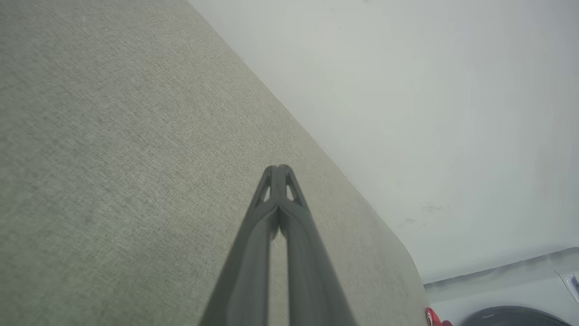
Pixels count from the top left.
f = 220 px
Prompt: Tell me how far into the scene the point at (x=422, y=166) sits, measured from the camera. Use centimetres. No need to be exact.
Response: 72

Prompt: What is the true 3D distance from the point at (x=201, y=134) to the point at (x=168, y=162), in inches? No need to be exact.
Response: 2

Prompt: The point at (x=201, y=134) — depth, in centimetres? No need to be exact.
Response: 22

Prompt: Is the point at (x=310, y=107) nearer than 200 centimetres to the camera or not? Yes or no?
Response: Yes

